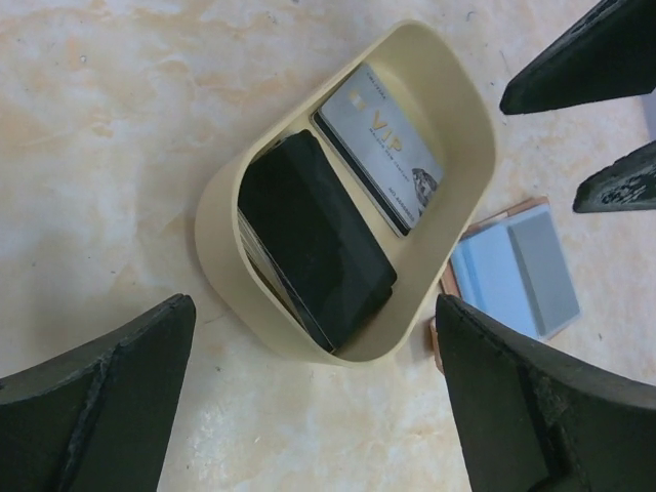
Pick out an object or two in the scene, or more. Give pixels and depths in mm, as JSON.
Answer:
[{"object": "oval cream dish", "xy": [230, 206], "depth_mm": 148}, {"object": "silver card", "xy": [378, 142], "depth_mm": 249}]

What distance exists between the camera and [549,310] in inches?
13.31

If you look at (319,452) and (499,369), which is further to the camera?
(319,452)

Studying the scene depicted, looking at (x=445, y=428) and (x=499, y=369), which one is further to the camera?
(x=445, y=428)

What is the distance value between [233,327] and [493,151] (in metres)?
0.185

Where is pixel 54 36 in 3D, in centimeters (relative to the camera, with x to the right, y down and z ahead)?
(-10.3, -7.9, 16.1)

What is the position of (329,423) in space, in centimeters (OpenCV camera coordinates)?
(0.1, 8.5, 21.0)

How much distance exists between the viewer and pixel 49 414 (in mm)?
66

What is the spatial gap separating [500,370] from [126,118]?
6.33 inches

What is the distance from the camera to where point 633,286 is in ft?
1.629

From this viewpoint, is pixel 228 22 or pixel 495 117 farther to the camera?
pixel 495 117

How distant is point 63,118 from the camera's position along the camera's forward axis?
158 mm

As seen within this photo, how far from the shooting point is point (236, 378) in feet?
0.603

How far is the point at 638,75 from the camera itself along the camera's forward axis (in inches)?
6.15

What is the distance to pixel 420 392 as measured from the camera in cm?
25.3

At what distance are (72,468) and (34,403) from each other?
18 millimetres

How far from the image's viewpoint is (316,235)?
0.195 metres

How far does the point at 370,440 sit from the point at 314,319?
0.272 ft
